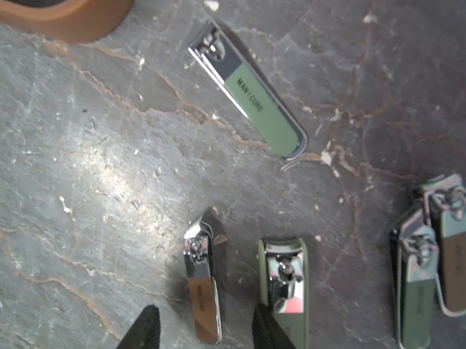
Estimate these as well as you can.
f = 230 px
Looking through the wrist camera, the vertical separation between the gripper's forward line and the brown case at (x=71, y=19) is 104 millimetres up.
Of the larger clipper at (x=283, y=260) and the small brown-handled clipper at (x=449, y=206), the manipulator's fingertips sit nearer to the larger clipper.
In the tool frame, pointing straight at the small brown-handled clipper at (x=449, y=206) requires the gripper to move up.
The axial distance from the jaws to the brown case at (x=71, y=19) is 34 millimetres.
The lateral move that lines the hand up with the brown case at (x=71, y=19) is 48 millimetres to the left.
